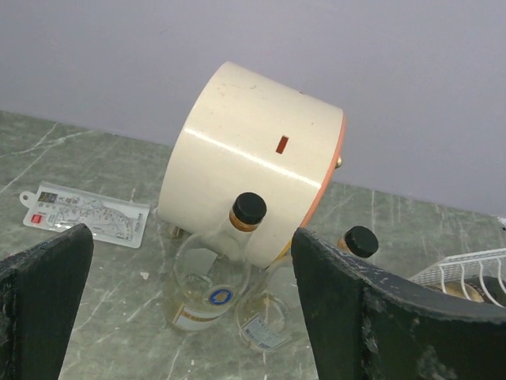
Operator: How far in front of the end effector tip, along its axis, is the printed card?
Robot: roughly 228 millimetres
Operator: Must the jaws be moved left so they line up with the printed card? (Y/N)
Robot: Y
